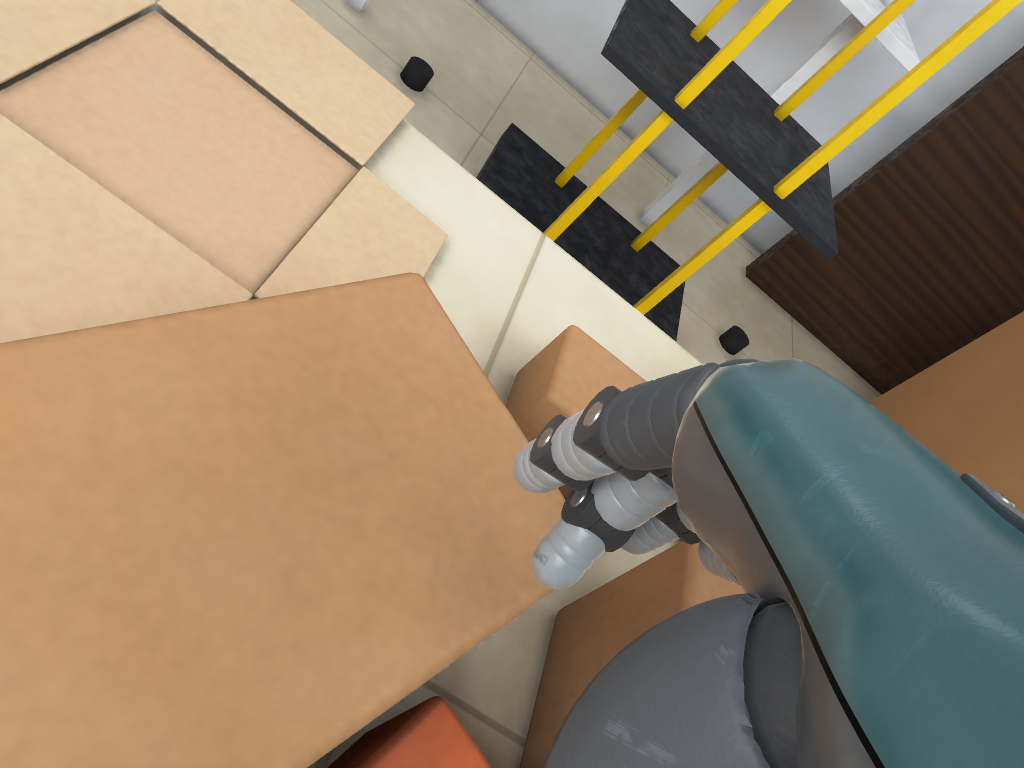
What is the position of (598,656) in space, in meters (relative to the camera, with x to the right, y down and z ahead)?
(0.034, 0.106, 0.324)

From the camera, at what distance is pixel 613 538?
0.686ft

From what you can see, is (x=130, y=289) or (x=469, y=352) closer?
(x=469, y=352)

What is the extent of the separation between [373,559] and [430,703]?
0.063 meters

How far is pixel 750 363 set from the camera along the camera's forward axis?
137 mm

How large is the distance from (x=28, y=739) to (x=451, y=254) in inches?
13.85

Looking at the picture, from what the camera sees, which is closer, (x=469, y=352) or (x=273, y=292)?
(x=469, y=352)

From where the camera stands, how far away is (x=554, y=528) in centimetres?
21.6

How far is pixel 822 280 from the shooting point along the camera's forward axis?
8.857 feet

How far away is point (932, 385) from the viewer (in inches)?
93.61

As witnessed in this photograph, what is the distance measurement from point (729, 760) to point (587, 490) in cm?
12.3

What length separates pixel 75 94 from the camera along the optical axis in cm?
36.7

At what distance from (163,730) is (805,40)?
2716mm

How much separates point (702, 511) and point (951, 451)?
7.647ft

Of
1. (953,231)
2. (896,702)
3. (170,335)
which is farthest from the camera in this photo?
(953,231)

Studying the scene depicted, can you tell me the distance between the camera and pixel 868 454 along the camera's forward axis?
0.344ft

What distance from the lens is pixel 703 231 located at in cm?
274.6

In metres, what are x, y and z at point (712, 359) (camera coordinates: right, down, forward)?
(0.558, -0.068, 2.314)

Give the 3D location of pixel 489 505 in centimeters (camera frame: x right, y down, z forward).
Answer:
(-0.7, 3.9, 26.5)

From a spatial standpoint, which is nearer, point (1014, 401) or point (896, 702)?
point (896, 702)

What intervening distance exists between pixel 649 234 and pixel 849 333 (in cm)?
105.6

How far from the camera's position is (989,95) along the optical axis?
7.347ft

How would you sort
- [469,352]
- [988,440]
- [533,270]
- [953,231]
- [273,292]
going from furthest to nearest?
1. [953,231]
2. [988,440]
3. [533,270]
4. [273,292]
5. [469,352]
